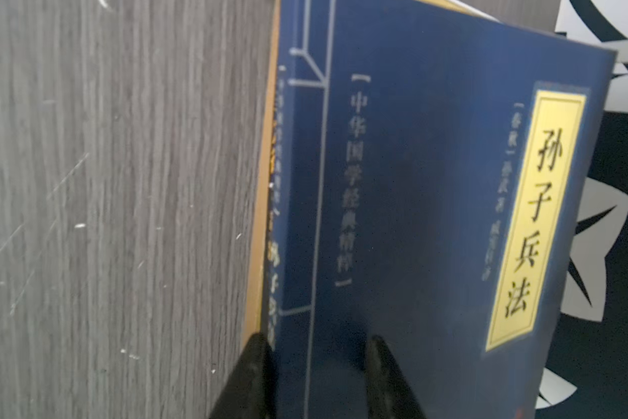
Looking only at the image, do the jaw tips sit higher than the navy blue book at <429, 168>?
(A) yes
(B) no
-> B
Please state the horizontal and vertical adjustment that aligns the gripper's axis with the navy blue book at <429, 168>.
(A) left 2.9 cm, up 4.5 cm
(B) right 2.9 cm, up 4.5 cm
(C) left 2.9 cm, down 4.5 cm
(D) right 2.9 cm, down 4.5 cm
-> B
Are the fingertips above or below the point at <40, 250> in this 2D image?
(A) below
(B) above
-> A
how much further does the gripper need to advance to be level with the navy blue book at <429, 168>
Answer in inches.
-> 0.7 in
